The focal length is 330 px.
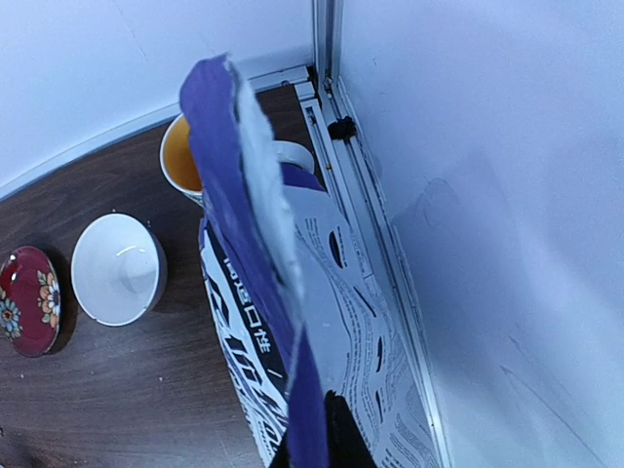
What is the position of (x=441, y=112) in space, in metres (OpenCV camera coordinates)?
(0.083, -0.080, 0.202)

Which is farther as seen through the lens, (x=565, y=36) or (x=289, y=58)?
(x=289, y=58)

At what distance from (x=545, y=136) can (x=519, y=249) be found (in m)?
0.07

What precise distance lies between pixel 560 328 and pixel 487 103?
0.406ft

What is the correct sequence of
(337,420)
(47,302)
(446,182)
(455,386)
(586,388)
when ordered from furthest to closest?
(47,302)
(455,386)
(446,182)
(586,388)
(337,420)

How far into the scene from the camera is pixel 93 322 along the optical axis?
0.34 m

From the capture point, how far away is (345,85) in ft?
1.32

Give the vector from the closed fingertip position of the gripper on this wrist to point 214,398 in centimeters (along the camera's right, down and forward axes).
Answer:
(-11.8, 13.5, 23.9)

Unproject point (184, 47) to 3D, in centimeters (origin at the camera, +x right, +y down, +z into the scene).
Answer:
(-15.1, -21.1, 31.8)

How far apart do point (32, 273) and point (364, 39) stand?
517 millimetres

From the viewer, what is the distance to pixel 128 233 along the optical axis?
0.32 meters

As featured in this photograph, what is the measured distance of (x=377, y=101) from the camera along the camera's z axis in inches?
12.15

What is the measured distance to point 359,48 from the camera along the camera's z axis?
305 millimetres

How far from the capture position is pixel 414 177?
0.923 ft

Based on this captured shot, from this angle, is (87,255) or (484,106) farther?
(87,255)

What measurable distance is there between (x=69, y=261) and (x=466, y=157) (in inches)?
18.40

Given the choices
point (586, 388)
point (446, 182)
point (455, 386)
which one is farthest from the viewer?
point (455, 386)

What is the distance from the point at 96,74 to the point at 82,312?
29.7cm

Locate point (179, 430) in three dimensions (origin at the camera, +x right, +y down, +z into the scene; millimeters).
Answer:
(-163, 237, 322)

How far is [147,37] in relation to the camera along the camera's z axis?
0.28 meters

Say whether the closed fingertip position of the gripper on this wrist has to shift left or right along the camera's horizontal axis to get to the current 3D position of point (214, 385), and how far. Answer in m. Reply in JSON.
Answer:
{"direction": "left", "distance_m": 0.117}

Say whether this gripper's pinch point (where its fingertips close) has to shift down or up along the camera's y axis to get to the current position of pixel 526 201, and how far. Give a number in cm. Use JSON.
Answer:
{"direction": "up", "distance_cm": 7.0}

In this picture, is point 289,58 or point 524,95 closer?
point 524,95

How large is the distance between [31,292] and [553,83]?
575 mm

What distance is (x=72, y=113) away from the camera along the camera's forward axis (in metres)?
0.33

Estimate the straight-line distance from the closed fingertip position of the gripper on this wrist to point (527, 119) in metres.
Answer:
0.15

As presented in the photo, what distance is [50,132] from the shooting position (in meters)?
0.34
